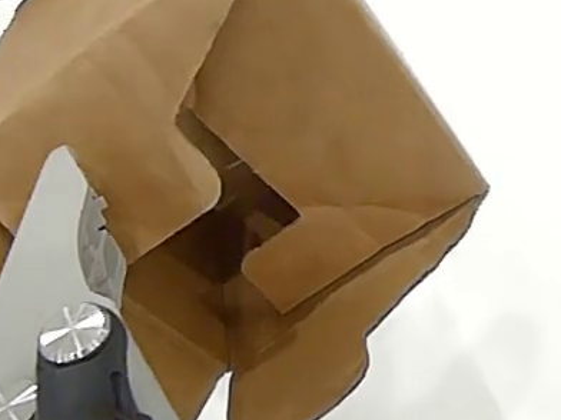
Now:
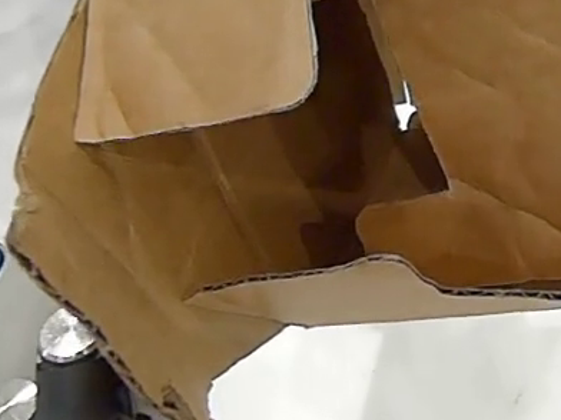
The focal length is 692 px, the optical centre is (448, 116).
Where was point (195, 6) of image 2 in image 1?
moved
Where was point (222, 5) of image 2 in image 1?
moved
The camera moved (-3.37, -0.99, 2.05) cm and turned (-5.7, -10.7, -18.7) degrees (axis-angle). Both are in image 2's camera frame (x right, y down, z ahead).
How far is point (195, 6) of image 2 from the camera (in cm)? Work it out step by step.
In image 1: it moved, so can't triangulate
Depth ≈ 10.1 cm
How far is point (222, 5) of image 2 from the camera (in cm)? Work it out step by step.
In image 1: it moved, so can't triangulate
Depth ≈ 10.0 cm
